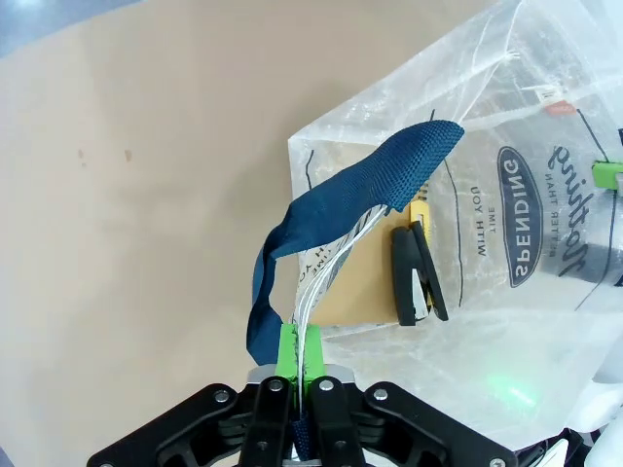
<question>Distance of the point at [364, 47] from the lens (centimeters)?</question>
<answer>40.5</answer>
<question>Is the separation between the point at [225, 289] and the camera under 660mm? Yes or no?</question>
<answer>yes</answer>
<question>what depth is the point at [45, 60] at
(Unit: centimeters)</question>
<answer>29.3</answer>
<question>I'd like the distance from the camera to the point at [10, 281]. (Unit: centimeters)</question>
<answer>30.0</answer>
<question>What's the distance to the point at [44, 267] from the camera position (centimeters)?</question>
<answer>31.4</answer>
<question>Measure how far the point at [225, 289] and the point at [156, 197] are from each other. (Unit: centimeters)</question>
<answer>12.5</answer>
